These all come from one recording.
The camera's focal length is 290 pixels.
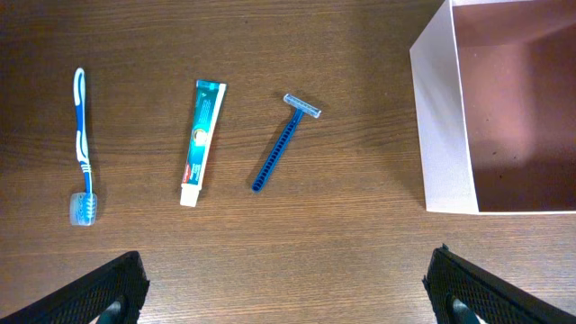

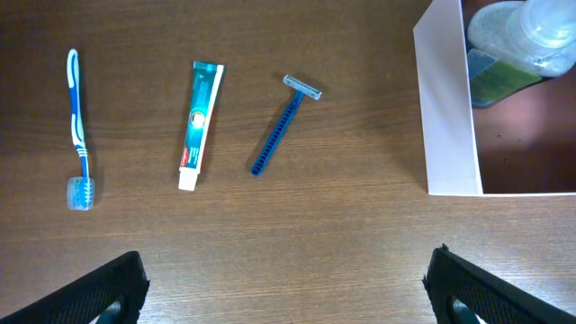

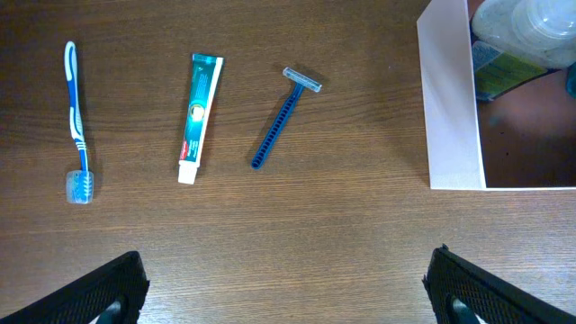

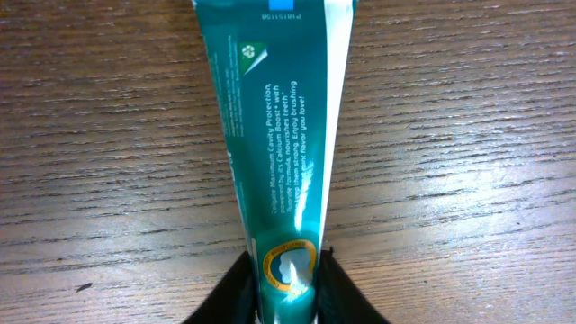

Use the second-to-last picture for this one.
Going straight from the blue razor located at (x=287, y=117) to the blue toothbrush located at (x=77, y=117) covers 23.7 centimetres.
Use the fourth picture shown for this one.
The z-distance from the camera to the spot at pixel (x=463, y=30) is 7.2 centimetres.
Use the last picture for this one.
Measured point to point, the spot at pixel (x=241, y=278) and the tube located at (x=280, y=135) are 3.8 centimetres apart.
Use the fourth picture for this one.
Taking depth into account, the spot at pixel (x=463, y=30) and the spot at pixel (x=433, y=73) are 1.2 centimetres apart.
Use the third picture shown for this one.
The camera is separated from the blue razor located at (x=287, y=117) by 31.9 centimetres.
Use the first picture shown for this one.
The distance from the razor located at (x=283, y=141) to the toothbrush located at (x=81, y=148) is 23.3 centimetres.
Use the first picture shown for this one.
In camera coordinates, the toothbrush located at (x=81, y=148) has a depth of 33.3 centimetres.
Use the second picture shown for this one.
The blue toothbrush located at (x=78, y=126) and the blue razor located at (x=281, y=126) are 23.0 centimetres apart.
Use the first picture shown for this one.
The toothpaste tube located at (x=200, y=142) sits 32.0 centimetres from the camera.
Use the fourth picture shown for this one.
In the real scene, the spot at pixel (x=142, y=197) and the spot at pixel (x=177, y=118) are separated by 2.7 centimetres, point to point.
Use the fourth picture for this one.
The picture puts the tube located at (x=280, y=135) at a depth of 6.6 centimetres.
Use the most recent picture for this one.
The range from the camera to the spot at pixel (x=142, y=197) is 8.5 centimetres.
